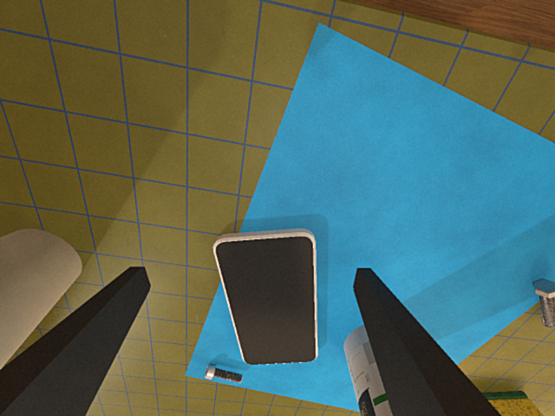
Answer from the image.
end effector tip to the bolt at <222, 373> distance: 7.6 inches.
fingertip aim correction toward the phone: Right 0.3 inches and down 2.6 inches.
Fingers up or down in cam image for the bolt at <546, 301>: Down.
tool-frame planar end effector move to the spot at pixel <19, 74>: Left 4.8 inches and up 3.2 inches.
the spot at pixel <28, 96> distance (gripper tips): 6.1 inches.
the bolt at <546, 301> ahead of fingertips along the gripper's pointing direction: 1.9 inches.
